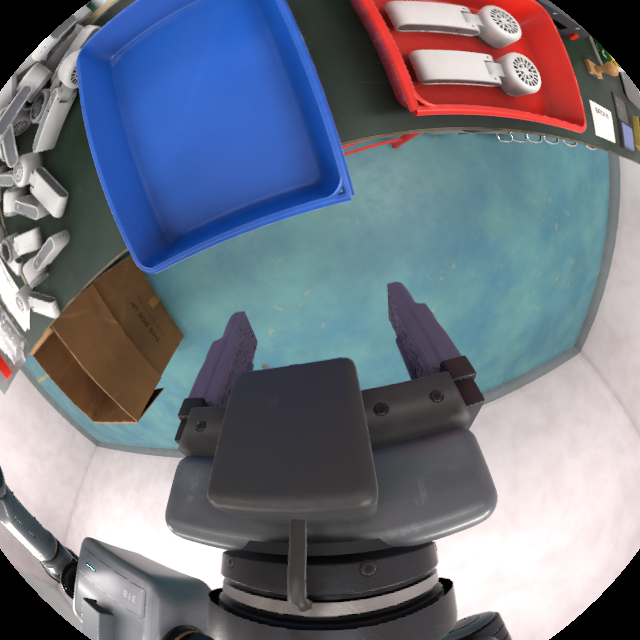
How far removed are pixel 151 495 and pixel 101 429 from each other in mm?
1549

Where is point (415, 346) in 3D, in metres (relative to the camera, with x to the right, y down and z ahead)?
(0.042, 0.012, 0.099)

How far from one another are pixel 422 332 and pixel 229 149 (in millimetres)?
260

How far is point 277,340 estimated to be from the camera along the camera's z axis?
131.6 cm

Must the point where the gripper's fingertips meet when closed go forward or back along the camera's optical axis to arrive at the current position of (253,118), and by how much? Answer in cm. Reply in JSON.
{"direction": "forward", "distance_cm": 2.3}

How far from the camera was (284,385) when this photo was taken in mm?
52

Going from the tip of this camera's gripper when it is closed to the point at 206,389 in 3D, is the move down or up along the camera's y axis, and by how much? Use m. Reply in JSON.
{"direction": "down", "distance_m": 0.036}

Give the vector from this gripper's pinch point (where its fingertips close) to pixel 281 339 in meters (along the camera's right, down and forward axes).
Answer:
(-0.214, 0.113, 1.155)

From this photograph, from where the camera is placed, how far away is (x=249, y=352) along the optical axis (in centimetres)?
14.8

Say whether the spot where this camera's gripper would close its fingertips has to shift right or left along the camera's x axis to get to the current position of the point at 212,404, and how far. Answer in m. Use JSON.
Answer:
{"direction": "left", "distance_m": 0.047}

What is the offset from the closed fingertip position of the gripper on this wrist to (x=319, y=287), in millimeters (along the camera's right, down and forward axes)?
(-1, -153, 980)

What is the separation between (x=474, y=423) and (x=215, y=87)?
7.676ft

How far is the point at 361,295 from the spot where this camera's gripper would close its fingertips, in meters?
1.040

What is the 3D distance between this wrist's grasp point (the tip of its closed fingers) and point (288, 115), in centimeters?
21.5

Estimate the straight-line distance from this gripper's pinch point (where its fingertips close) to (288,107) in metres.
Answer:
0.222

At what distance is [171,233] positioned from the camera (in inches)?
9.75

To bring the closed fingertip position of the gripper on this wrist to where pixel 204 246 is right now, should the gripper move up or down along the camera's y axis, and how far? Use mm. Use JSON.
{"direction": "up", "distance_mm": 69}

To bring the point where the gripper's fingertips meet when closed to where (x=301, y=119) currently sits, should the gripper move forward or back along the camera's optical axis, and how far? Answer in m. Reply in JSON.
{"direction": "forward", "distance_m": 0.027}

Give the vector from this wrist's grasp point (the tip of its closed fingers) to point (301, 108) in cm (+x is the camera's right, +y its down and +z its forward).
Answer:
(-1.8, -21.4, 1.7)

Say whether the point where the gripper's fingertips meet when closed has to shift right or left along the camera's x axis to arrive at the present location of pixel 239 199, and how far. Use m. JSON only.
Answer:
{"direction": "left", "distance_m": 0.090}
